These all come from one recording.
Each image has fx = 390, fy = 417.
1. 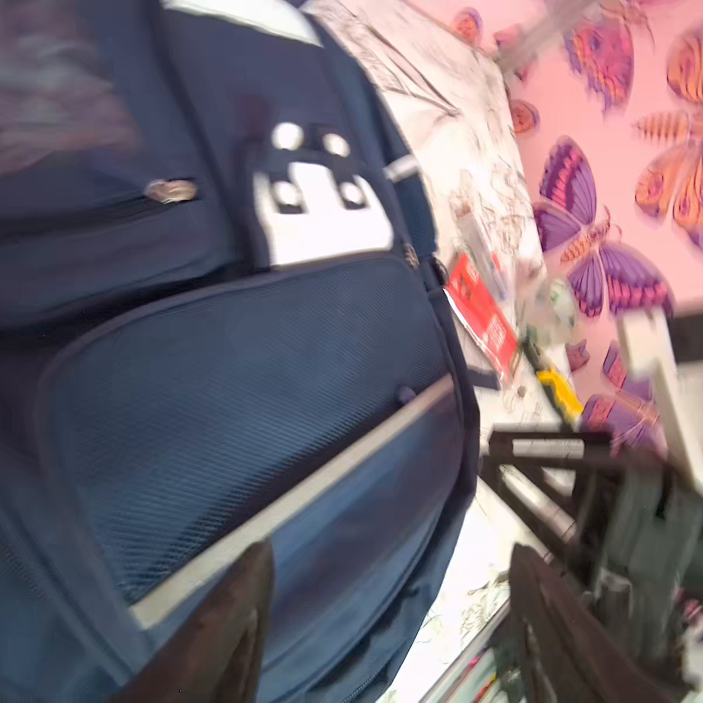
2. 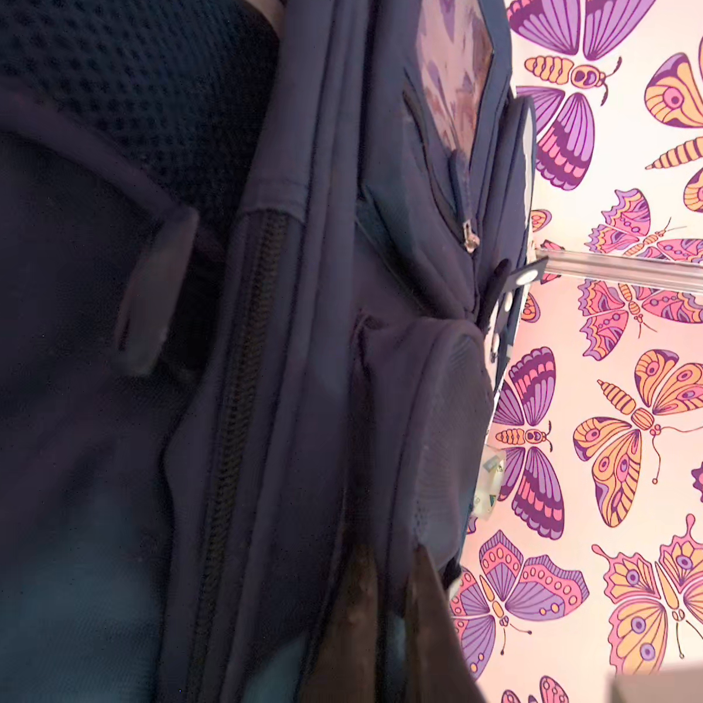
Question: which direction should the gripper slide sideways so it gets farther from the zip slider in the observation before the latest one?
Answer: Right

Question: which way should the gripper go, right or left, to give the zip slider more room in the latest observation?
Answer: Left

